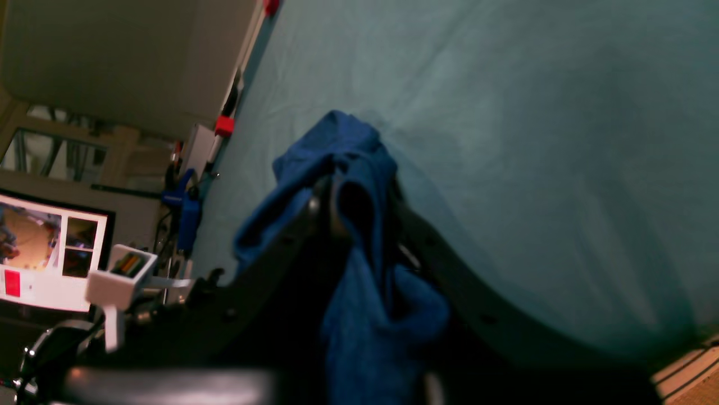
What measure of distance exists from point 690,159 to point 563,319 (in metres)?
0.066

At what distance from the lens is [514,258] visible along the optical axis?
0.132m

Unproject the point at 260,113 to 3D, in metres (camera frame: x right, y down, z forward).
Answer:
(-0.150, -0.133, 0.460)

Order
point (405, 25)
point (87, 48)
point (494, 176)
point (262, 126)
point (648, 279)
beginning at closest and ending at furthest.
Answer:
point (648, 279) < point (494, 176) < point (405, 25) < point (262, 126) < point (87, 48)

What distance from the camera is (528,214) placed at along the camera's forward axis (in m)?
0.131

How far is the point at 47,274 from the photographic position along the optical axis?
2.681 ft

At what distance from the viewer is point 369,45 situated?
0.833 feet

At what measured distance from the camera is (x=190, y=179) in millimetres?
843

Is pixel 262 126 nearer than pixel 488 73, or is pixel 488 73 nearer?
pixel 488 73

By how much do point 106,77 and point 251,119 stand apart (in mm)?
465

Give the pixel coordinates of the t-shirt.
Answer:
(360, 169)

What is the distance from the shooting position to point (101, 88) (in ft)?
2.300

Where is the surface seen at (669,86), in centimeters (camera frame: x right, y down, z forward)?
(10.5, -4.0, 10.3)

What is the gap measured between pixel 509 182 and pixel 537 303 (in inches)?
2.07

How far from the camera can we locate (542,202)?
12.7 centimetres

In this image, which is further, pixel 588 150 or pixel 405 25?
pixel 405 25

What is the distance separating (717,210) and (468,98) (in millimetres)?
108

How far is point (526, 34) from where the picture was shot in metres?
0.147

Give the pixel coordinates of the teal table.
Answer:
[533, 141]
